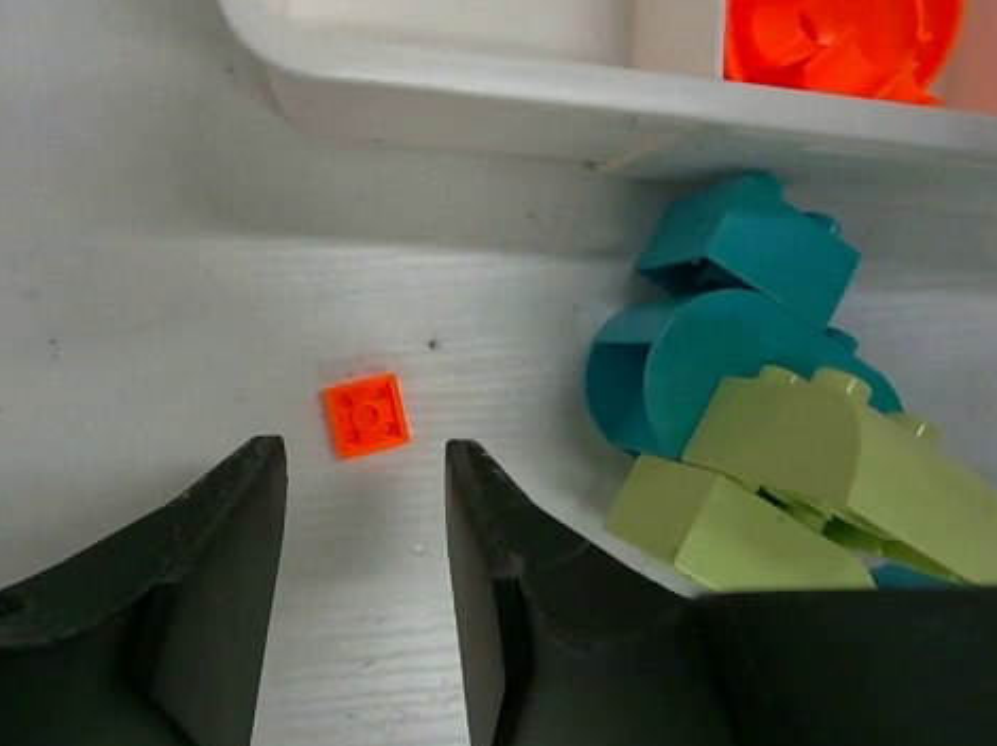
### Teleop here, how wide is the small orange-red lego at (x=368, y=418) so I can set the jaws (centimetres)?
It measures about 1.7 cm.

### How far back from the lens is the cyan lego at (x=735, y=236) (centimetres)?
16.5 cm.

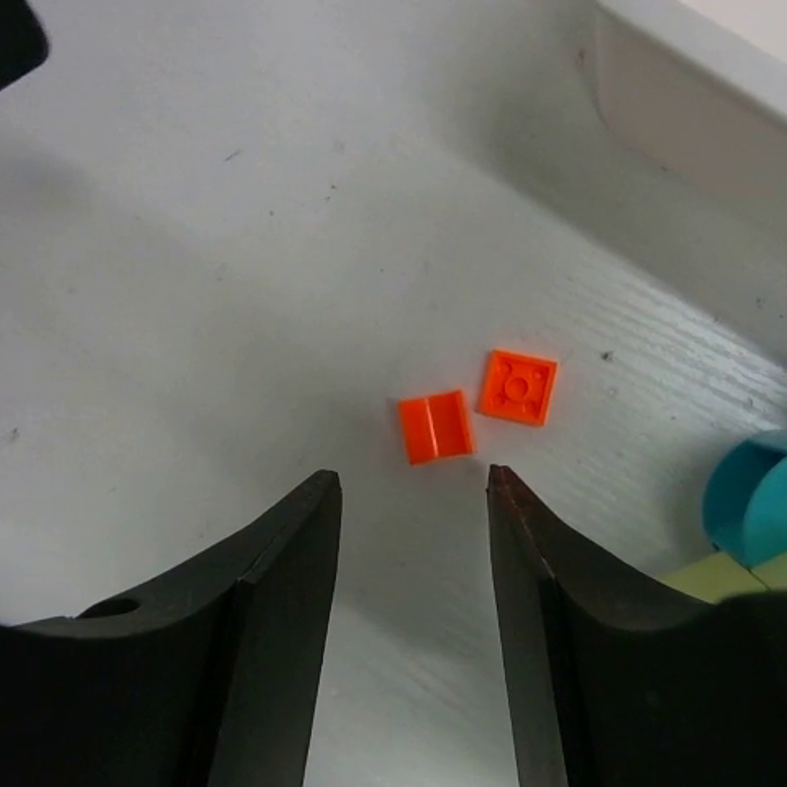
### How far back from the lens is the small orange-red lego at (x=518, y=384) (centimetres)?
15.8 cm.

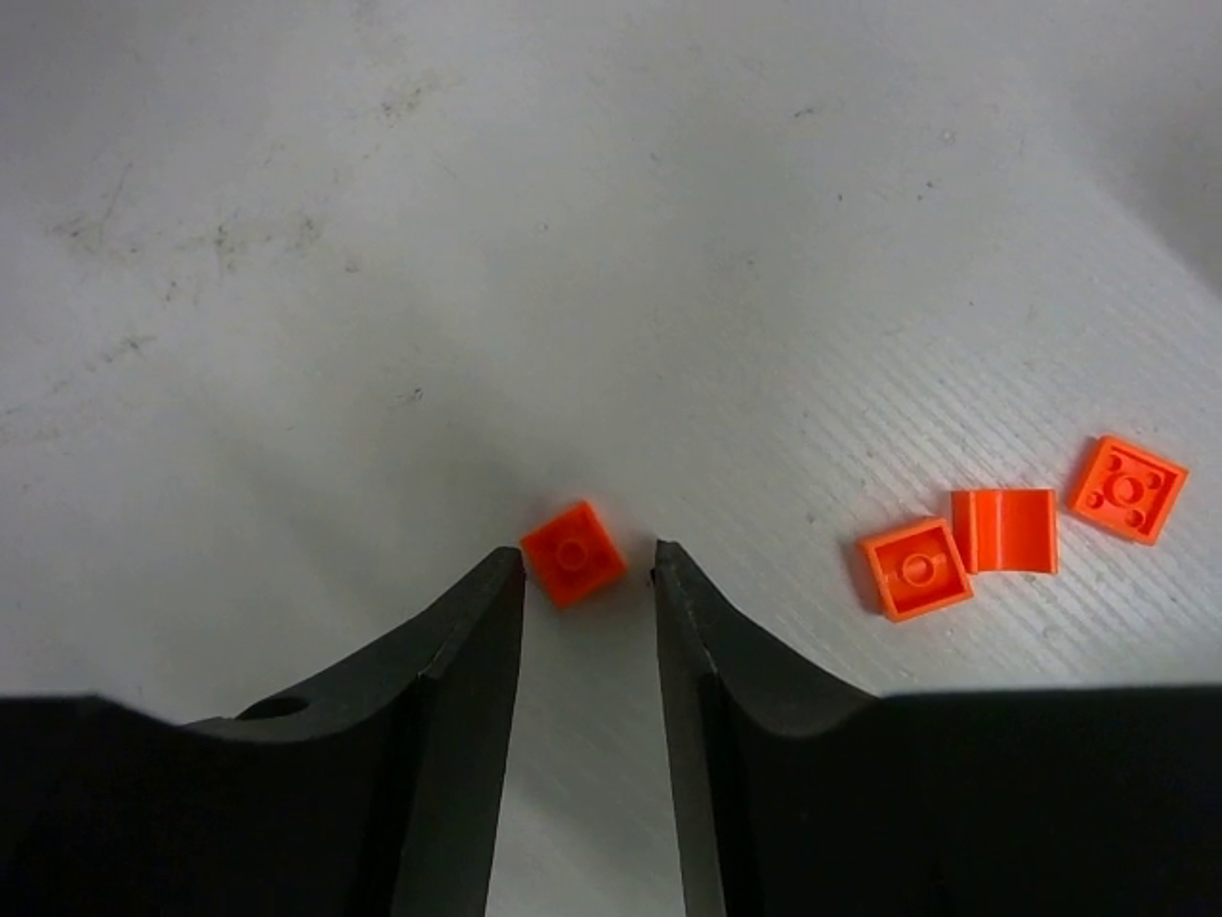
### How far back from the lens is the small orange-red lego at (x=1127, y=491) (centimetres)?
14.2 cm.

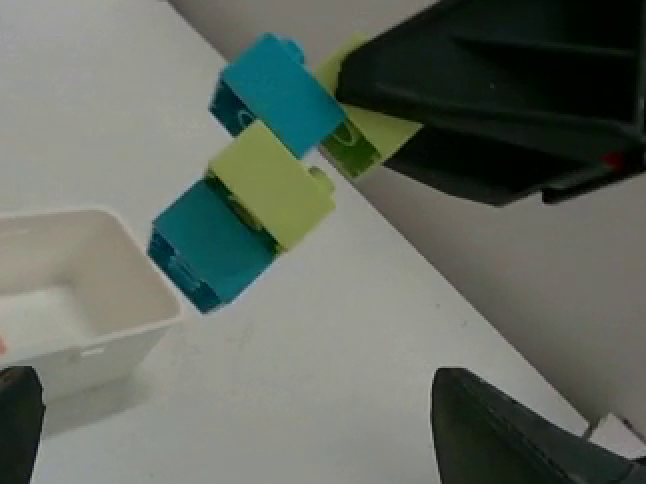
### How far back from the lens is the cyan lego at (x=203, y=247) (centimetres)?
20.1 cm.

